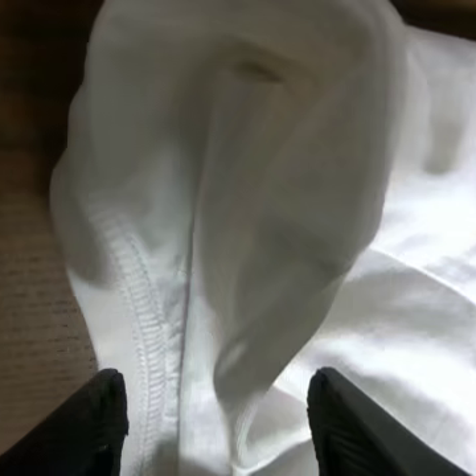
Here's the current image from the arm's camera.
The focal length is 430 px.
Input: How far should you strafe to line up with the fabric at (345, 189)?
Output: Should be 3.5 centimeters right.
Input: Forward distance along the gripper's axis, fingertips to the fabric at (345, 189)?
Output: Roughly 4.0 centimeters ahead of the tips.
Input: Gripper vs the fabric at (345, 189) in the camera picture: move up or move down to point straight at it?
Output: Up.
